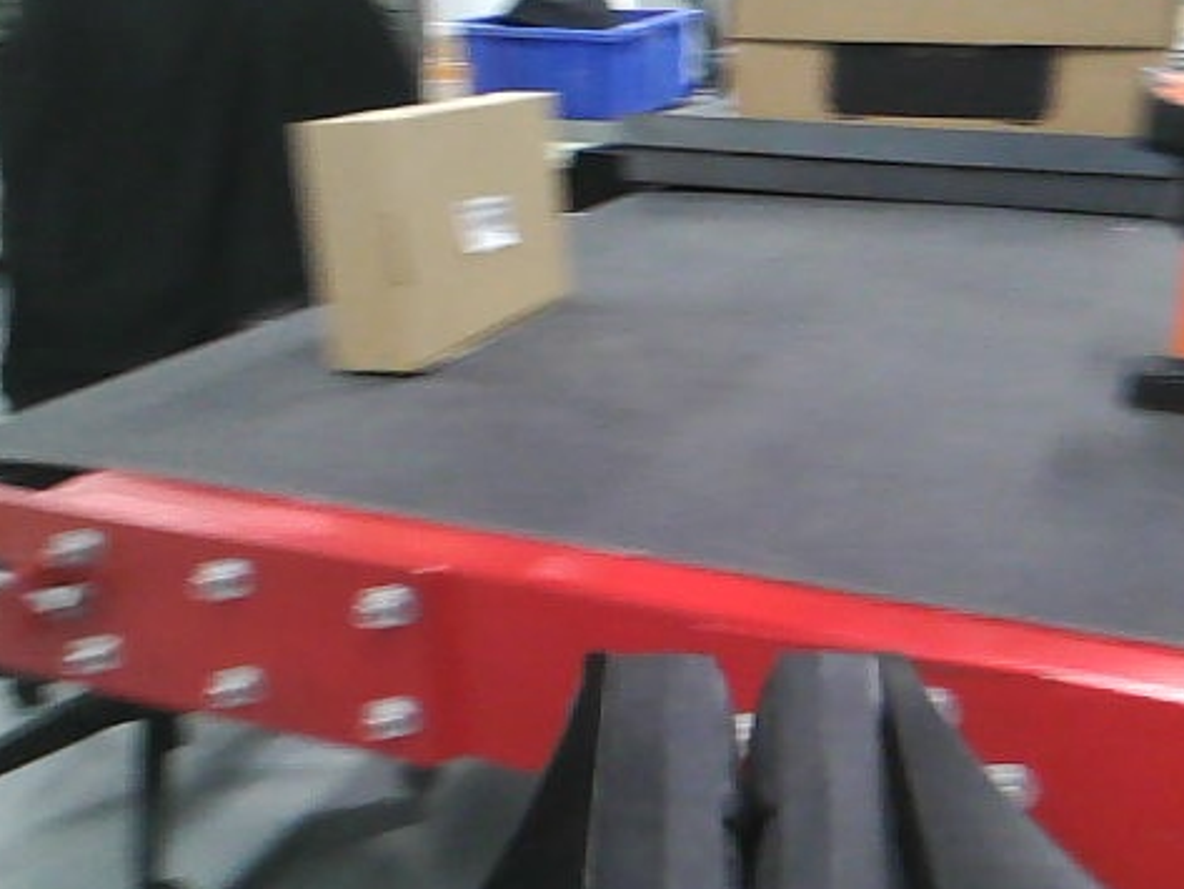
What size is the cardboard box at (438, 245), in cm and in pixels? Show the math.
True size: about 15.3 cm
Endpoints: (420, 107), (453, 355)
Apparent size = sqrt((453 - 420)^2 + (355 - 107)^2) = 250 px
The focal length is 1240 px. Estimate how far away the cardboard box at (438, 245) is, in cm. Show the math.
Depth = focal length * true size / apparent size = 1240 * 15.3 / 250 = 75.9 cm
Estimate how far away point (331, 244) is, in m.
0.71
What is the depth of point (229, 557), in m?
0.52
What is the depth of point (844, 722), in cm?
10.0
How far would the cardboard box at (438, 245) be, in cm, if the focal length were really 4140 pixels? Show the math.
Depth = focal length * true size / apparent size = 4140 * 15.3 / 250 = 253.4 cm
